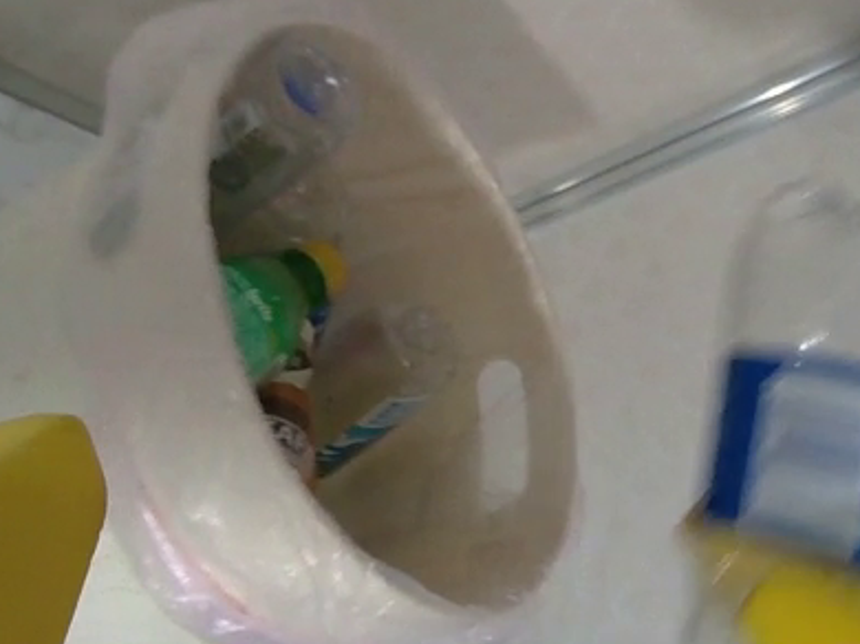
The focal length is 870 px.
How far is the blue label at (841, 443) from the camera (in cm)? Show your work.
True size ≈ 4.0 cm
Edge pixels: (818, 550), (859, 365)
Size in pixels = √((859 − 818)² + (550 − 365)²) = 189 px
Distance = focal length × true size ÷ size in pixels = 870 × 4.0 ÷ 189 = 18.4 cm
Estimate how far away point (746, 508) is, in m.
0.19
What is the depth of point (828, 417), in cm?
18.8
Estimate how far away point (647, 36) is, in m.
0.74
